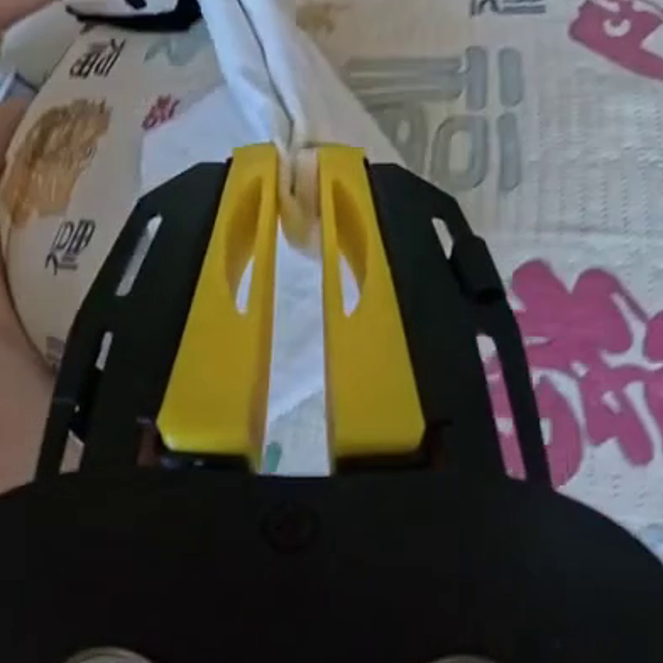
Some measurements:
The spot at pixel 427,139 lies at roughly 0.296 m from the camera.
The spot at pixel 178,5 and the spot at pixel 427,139 sit about 0.369 m from each other.
The range from the camera to the spot at pixel 359,535 is 0.056 m.
Straight-line distance, the spot at pixel 93,210 to the spot at pixel 633,153: 0.439 m.
From where the picture was taken, the spot at pixel 178,5 is about 0.434 m away.
